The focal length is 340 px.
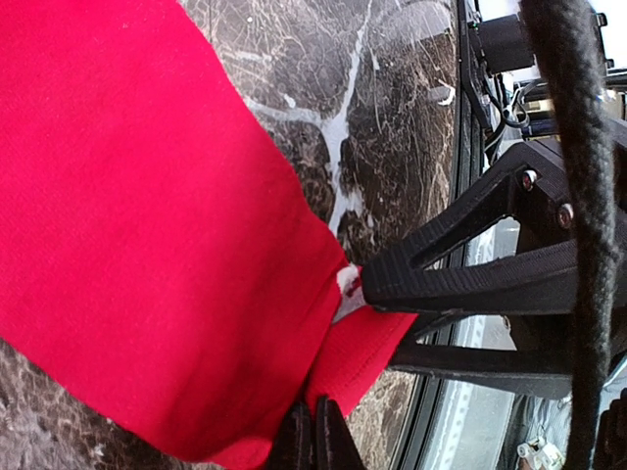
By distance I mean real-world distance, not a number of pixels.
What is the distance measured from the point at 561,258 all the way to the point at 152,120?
0.102 m

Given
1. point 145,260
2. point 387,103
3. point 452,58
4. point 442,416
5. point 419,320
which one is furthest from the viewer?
point 452,58

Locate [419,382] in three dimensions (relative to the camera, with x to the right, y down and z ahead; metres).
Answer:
(0.064, 0.082, 0.170)

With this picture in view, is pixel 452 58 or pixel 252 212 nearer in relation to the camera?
pixel 252 212

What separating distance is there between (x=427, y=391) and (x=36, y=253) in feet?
0.654

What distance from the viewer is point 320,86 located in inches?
4.48

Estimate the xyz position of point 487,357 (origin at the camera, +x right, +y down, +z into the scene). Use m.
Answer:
(0.060, 0.040, 0.095)

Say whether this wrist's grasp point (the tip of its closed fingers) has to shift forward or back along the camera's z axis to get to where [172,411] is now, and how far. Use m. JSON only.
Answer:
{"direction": "back", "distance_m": 0.023}

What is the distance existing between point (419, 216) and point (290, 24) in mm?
114

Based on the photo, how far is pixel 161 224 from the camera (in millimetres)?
68

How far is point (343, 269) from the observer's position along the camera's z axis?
11.0cm

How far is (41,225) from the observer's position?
0.049m

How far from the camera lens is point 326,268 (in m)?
0.105

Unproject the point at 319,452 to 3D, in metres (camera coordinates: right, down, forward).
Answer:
(0.003, 0.048, 0.064)

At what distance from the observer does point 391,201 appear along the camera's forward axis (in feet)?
0.482

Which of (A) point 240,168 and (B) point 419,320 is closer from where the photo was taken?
(A) point 240,168

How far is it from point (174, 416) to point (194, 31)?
0.096 metres

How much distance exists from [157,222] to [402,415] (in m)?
0.156

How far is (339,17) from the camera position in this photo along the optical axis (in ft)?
0.413

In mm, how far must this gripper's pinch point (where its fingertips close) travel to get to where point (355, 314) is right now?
33

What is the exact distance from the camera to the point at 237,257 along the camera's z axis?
8.3cm

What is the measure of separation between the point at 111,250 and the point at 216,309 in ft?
0.095

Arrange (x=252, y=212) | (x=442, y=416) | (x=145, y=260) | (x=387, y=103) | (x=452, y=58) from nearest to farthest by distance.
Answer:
(x=145, y=260), (x=252, y=212), (x=387, y=103), (x=442, y=416), (x=452, y=58)

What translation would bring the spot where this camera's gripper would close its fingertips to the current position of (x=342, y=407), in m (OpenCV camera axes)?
(0.009, 0.000, 0.002)

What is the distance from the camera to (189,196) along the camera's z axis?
0.073 metres

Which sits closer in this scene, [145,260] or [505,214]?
[145,260]

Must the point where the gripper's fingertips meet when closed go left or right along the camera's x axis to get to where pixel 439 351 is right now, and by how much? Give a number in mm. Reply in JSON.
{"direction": "right", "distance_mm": 43}
